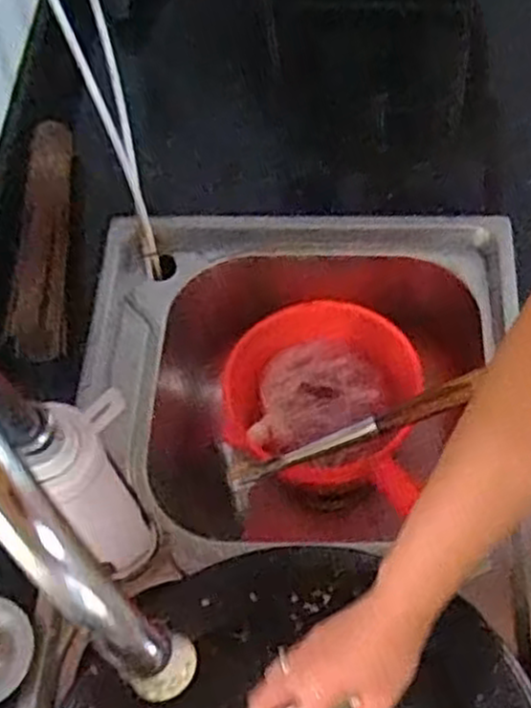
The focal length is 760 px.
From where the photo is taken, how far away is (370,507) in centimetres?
77.5

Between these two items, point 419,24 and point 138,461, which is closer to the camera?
point 138,461

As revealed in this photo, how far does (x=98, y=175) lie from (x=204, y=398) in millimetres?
256

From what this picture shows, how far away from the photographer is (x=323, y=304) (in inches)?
31.85

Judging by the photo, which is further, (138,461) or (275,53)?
(275,53)

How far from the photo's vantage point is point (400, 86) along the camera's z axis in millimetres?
1076

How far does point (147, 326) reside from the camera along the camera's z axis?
75.6 centimetres

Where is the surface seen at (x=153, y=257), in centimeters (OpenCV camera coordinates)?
(-10.3, -8.7, 79.4)

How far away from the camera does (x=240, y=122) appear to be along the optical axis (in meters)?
1.099

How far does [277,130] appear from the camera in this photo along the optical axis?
1.111 meters

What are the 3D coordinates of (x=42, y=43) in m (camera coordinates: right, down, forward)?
(-0.208, -0.293, 0.849)

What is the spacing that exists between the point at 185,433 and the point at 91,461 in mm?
405

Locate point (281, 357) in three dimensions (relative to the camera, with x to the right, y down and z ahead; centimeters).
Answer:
(2.1, 0.9, 81.6)

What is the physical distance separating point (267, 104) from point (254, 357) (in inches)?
16.92

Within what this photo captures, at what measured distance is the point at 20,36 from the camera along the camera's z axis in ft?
2.914

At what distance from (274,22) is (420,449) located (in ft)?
1.962

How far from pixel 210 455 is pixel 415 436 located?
0.251 meters

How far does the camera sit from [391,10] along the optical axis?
0.996 meters

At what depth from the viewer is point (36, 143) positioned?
0.834 meters

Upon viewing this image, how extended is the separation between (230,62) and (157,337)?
0.459 m
